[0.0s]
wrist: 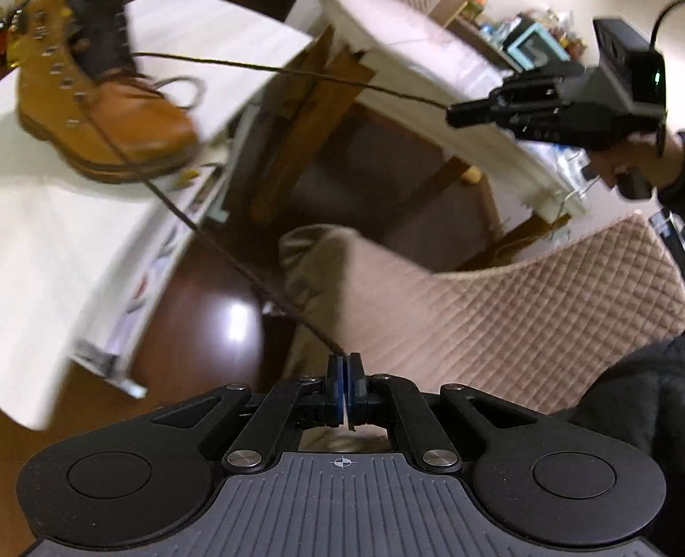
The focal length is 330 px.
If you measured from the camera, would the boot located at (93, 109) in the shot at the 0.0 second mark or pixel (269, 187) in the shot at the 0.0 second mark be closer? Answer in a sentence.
Between the boot located at (93, 109) in the shot at the 0.0 second mark and pixel (269, 187) in the shot at the 0.0 second mark, the one that comes first in depth is the boot located at (93, 109) in the shot at the 0.0 second mark.

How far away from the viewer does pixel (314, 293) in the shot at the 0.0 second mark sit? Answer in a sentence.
Seen from the camera, pixel (314, 293) in the shot at the 0.0 second mark lies at a depth of 32.0 in.

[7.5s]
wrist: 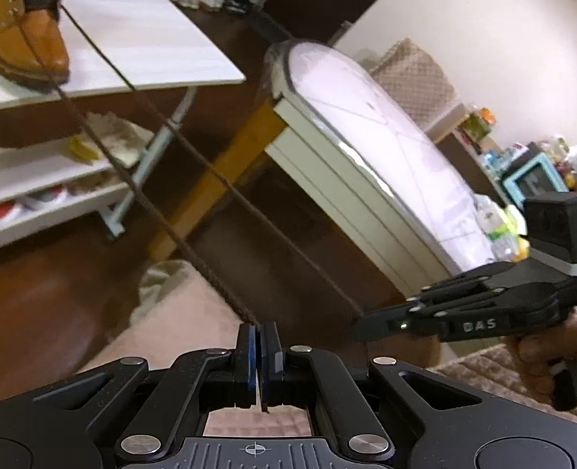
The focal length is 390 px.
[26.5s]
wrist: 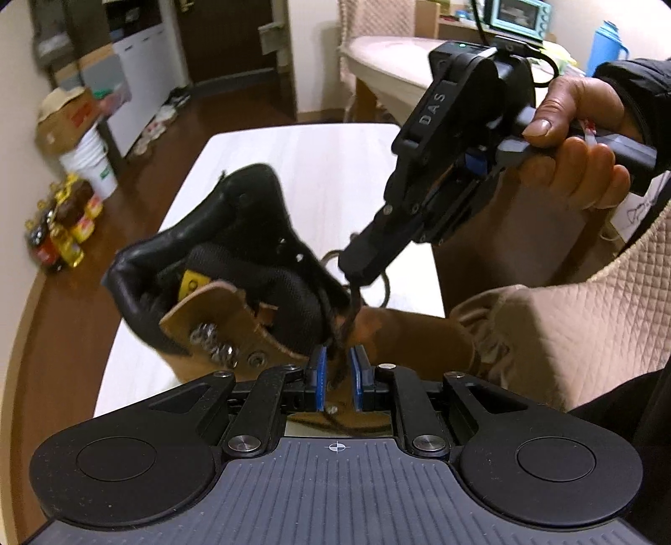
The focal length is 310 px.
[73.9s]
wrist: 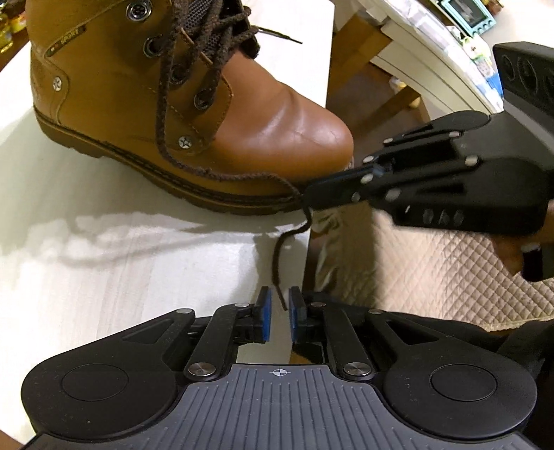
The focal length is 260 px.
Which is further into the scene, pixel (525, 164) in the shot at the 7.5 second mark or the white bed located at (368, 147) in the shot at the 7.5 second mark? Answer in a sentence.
Of pixel (525, 164) in the shot at the 7.5 second mark and the white bed located at (368, 147) in the shot at the 7.5 second mark, the camera is farther from pixel (525, 164) in the shot at the 7.5 second mark.

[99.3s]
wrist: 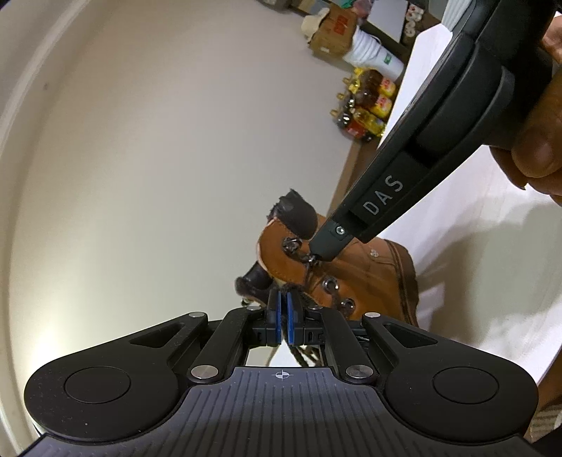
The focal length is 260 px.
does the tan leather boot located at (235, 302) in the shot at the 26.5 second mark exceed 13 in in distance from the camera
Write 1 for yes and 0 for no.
0

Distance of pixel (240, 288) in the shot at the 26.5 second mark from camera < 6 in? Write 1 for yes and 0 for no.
0

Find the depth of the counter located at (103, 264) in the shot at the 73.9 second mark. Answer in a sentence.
Looking through the camera, the counter located at (103, 264) in the shot at the 73.9 second mark is about 6.1 in away.

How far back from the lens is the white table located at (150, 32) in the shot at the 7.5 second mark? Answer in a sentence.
From the lens, the white table located at (150, 32) in the shot at the 7.5 second mark is about 27.6 in away.

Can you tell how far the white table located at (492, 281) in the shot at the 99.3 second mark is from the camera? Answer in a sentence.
By my estimate, the white table located at (492, 281) in the shot at the 99.3 second mark is 7.2 in from the camera.

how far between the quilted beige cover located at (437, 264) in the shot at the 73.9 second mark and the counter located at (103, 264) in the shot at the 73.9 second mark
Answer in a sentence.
The quilted beige cover located at (437, 264) in the shot at the 73.9 second mark and the counter located at (103, 264) in the shot at the 73.9 second mark are 31.8 in apart.

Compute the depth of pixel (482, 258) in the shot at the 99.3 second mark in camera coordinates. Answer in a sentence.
The range from the camera to pixel (482, 258) in the shot at the 99.3 second mark is 7.9 in.

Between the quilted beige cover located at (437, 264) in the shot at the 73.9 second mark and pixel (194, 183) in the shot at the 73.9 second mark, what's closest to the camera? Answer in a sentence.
Of pixel (194, 183) in the shot at the 73.9 second mark and the quilted beige cover located at (437, 264) in the shot at the 73.9 second mark, the one nearer the lens is pixel (194, 183) in the shot at the 73.9 second mark.

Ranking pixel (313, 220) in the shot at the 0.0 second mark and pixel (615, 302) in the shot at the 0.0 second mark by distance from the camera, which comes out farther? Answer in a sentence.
Of pixel (313, 220) in the shot at the 0.0 second mark and pixel (615, 302) in the shot at the 0.0 second mark, the one with the larger depth is pixel (313, 220) in the shot at the 0.0 second mark.

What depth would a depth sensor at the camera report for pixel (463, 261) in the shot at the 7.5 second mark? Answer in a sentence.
By my estimate, pixel (463, 261) in the shot at the 7.5 second mark is 33.3 in from the camera.

